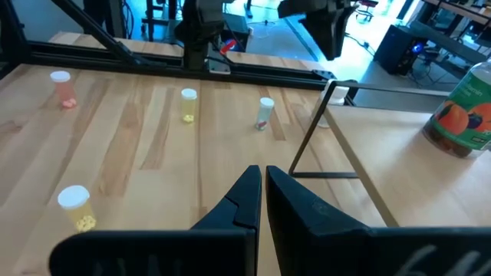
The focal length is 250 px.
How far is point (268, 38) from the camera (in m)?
3.265
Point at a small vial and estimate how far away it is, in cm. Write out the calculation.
Pixel: (264, 113)
Edge pixels: (262, 128), (267, 97)
Size in the image = sqrt((267 - 262)^2 + (128 - 97)^2) = 31 px
True size ≈ 6.2 cm
Distance = focal length * true size / size in the image = 250 * 6.2 / 31 = 50.0 cm
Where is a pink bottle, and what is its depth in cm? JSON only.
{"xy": [63, 87], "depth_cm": 41.8}
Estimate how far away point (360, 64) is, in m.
3.060
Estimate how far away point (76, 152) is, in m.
0.371
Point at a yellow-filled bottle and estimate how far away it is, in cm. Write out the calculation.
Pixel: (188, 106)
Edge pixels: (189, 88), (189, 123)
Size in the image = 123 - 88 = 35 px
True size ≈ 6.6 cm
Distance = focal length * true size / size in the image = 250 * 6.6 / 35 = 47.1 cm
